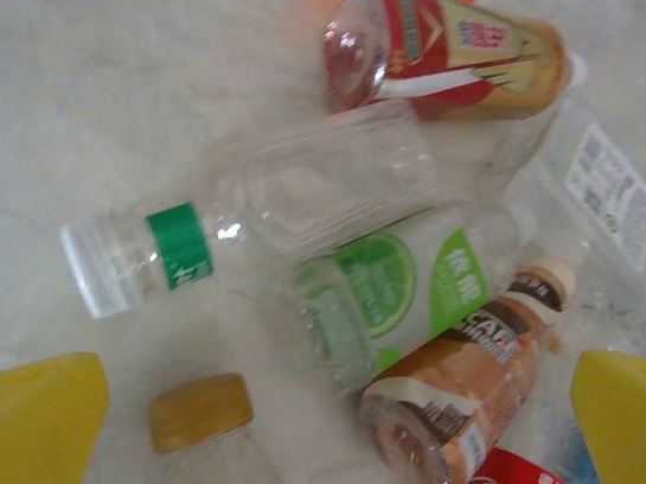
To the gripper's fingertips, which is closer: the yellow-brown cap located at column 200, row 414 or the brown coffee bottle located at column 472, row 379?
yellow-brown cap
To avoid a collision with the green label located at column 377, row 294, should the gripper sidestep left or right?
left
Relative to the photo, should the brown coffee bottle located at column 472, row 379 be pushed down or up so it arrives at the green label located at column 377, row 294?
up
